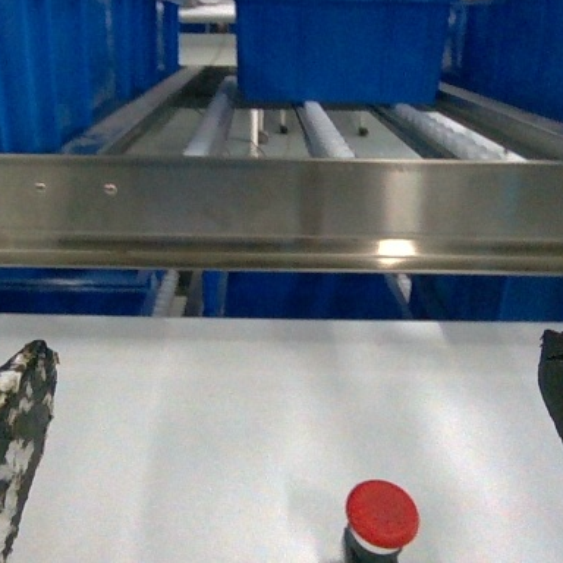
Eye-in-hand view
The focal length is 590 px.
Before grasping the red mushroom-capped push-button, should you move the gripper right? Yes.
To center the gripper's aim on the red mushroom-capped push-button, which vertical direction in the camera picture? Down.
Project the fingertip-to-red mushroom-capped push-button vector onto the approach axis: how long is it? A rough figure will do. 113 millimetres.
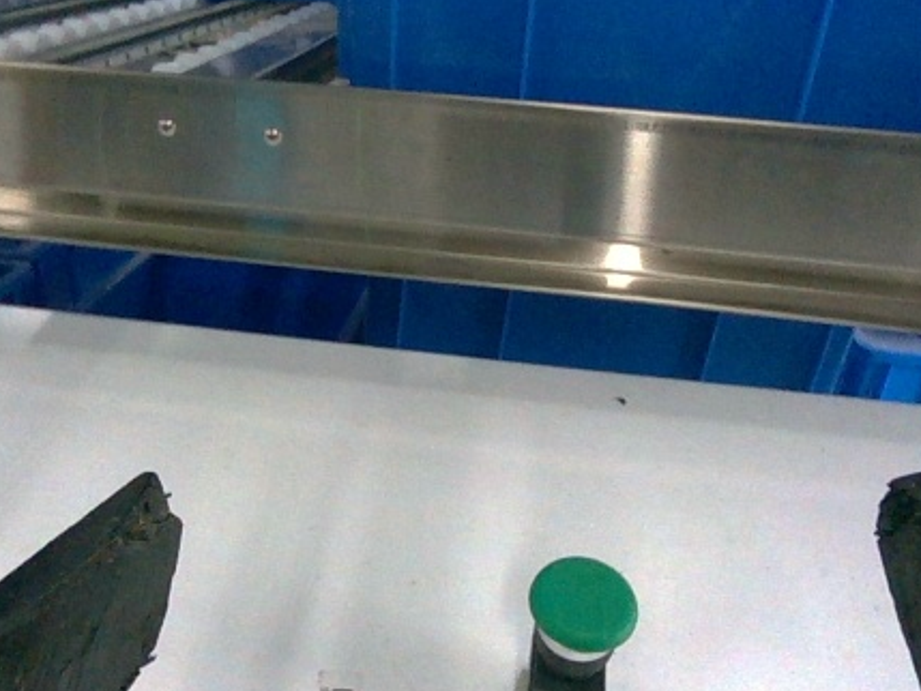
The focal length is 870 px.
Before grasping the green mushroom-capped push-button at column 580, row 606, should you move the gripper right? Yes.
To center the gripper's aim on the green mushroom-capped push-button at column 580, row 606, which vertical direction in the camera picture? Down.
Project the fingertip-to-green mushroom-capped push-button at column 580, row 606 vector onto the approach axis: how long is it? A rough figure will do. 128 millimetres.
